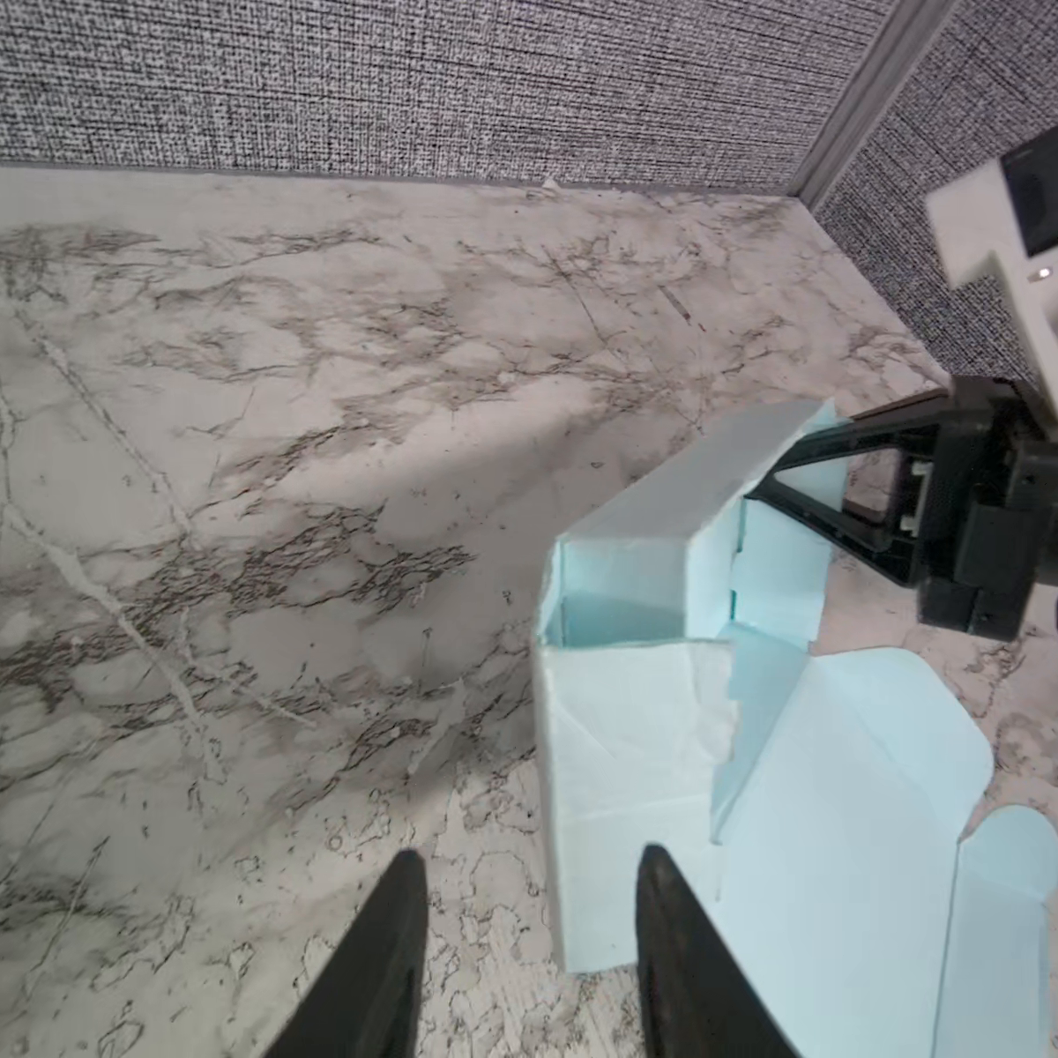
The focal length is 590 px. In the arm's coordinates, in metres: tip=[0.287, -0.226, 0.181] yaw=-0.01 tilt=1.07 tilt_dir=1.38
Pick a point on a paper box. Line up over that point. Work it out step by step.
Paper box: pixel (806, 773)
Spot straight below the gripper: (387, 932)
Error right in the picture ≈ 0.155 m
Error up in the picture ≈ 0.050 m
Picture right, in the arm's axes = (cos(yaw), sin(yaw)) = (cos(-0.01), sin(-0.01)) = (1.000, -0.010)
Picture up, in the arm's axes = (-sin(yaw), cos(yaw)) = (0.010, 1.000)
Move = error right × picture right + error up × picture up = 0.155 × (1.000, -0.010) + 0.050 × (0.010, 1.000) = (0.155, 0.048) m
Target = tip + move = (0.287, -0.226) + (0.155, 0.048) = (0.442, -0.178) m
Distance to move = √(0.155² + 0.048²) = 0.162 m
Lined up to begin with (within 0.02 m)? 0.162 ≥ 0.02, so no
